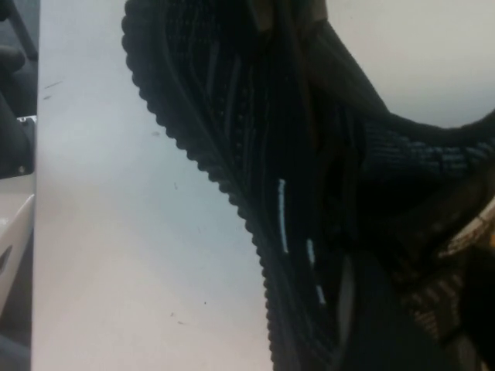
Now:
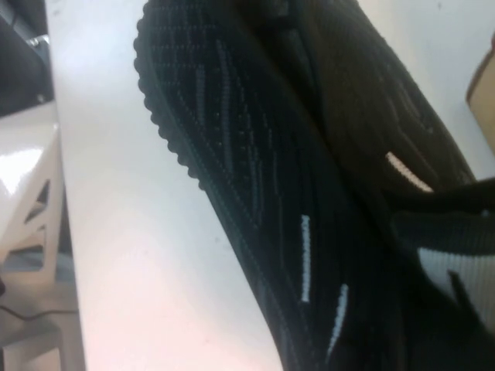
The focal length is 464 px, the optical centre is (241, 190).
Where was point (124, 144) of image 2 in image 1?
[110, 217]
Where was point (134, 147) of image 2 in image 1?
[120, 221]
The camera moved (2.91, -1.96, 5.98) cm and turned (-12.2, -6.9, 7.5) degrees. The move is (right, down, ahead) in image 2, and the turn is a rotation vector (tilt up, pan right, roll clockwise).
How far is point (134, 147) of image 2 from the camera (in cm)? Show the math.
In image 1: (120, 221)
Lens distortion: small
Corrected for the turn = (120, 221) rotated by (12.2, 6.9, -7.5) degrees = (176, 134)
Shift in x = 176 - 134 = 42 px
Pixels from centre = 176 - 241 = -65 px
Depth = (focal length * move right - pixels from centre * move ahead) / shift = (464 * 2.91 - (-65) * 5.98) / 42 = (1350.24 - (-388.7)) / 42 = 1738.94 / 42 = 41.4 cm
